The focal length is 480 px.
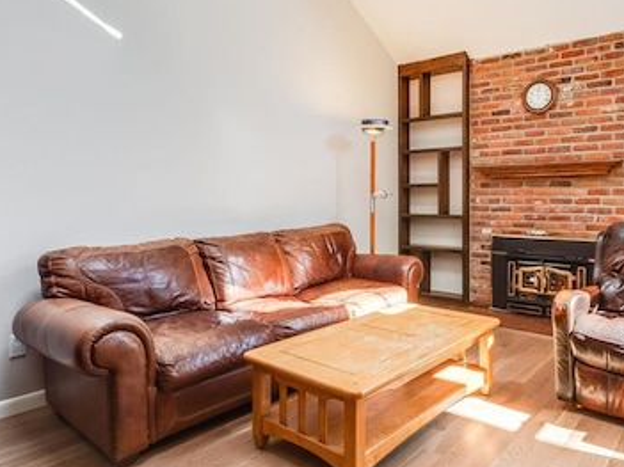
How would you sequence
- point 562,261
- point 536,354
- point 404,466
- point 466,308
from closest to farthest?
1. point 404,466
2. point 536,354
3. point 562,261
4. point 466,308

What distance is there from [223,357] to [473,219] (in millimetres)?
2862

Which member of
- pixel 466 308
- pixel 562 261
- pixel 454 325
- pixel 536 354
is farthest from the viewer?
pixel 466 308

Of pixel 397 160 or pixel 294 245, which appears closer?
pixel 294 245

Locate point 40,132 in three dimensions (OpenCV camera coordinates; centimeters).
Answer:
(-136, -54, 279)

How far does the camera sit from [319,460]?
2.10 metres

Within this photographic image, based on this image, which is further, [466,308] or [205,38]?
[466,308]

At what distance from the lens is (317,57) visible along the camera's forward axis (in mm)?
4045

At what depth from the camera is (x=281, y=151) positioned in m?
3.86

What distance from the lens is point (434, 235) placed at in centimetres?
476

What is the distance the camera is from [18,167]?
9.00ft

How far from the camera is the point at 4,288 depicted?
276 centimetres

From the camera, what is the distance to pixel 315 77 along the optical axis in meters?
4.04

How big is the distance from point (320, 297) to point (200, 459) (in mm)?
1221

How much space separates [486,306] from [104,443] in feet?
10.5

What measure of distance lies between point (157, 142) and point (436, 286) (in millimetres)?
2972

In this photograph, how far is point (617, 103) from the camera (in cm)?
336

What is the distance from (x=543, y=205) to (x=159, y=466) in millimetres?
3323

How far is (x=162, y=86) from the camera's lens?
3.20 metres

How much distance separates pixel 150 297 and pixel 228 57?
1727 millimetres

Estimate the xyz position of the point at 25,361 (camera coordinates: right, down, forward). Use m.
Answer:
(-1.40, 0.63, 2.85)

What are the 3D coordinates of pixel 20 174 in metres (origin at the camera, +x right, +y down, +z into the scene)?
(-1.42, -0.31, 2.75)

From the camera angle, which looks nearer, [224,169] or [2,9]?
[2,9]
